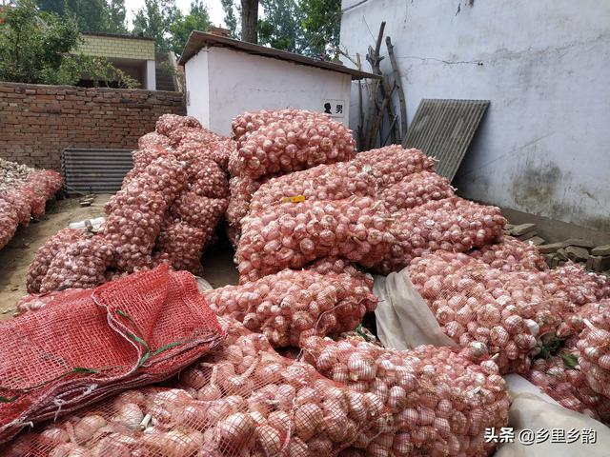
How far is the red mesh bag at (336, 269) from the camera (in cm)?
235.5
